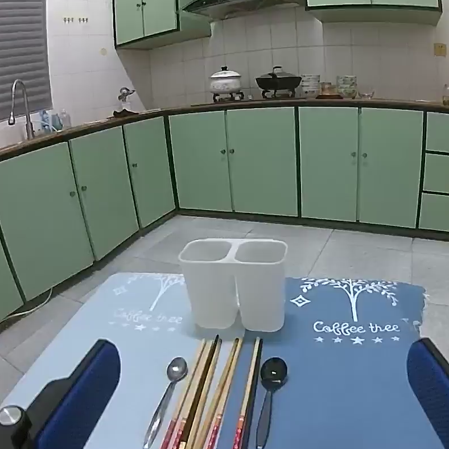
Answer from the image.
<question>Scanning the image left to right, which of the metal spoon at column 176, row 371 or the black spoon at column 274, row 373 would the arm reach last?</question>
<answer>the black spoon</answer>
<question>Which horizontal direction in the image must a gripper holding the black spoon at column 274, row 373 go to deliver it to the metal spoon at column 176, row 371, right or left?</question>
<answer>left</answer>
